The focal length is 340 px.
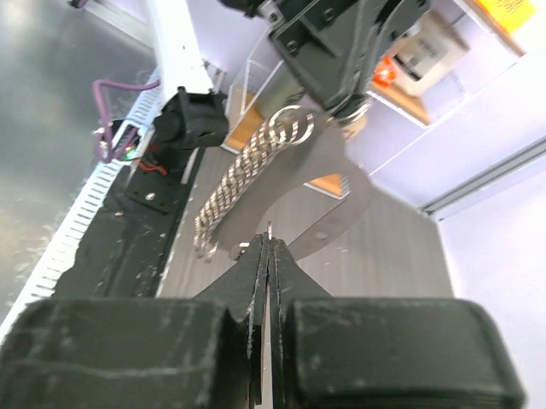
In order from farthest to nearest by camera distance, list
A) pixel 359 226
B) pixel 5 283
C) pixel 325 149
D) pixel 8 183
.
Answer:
pixel 359 226 > pixel 8 183 > pixel 5 283 > pixel 325 149

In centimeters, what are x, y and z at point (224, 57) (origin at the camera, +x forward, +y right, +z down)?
(73.5, -10.9, -32.5)

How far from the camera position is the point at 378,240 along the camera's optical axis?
0.771 meters

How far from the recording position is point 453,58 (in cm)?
55.1

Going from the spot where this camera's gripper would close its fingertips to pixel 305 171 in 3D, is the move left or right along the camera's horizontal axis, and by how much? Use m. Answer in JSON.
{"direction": "right", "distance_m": 0.021}

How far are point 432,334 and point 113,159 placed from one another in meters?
0.537

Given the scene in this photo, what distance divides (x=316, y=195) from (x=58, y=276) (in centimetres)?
49.3

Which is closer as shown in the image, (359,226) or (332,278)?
(332,278)

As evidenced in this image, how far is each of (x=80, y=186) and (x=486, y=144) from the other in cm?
88.8

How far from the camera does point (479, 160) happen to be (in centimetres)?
87.1

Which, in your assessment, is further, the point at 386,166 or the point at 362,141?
the point at 386,166

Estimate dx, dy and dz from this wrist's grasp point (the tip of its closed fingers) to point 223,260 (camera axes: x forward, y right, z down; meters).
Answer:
(0.368, -0.076, 0.069)

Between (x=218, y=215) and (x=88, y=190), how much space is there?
31.0cm

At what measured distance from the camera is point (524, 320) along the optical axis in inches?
27.76

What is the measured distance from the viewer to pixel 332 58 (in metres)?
0.190

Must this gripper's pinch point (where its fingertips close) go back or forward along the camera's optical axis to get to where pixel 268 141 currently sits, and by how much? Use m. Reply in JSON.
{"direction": "forward", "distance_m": 0.033}

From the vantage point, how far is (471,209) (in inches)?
36.53

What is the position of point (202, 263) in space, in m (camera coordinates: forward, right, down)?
(0.494, -0.106, 0.088)

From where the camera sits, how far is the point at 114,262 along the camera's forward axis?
1.392 feet

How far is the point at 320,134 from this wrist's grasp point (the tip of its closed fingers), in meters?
0.068

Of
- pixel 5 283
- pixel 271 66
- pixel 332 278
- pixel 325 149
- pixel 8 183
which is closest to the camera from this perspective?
pixel 325 149

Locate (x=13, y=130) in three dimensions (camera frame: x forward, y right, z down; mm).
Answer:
(434, -343, -97)

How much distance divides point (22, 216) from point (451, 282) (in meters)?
0.914

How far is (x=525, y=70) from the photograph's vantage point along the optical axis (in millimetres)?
670

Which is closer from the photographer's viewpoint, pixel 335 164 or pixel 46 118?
pixel 335 164

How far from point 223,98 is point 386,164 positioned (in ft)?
1.516

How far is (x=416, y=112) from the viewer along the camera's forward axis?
578 millimetres
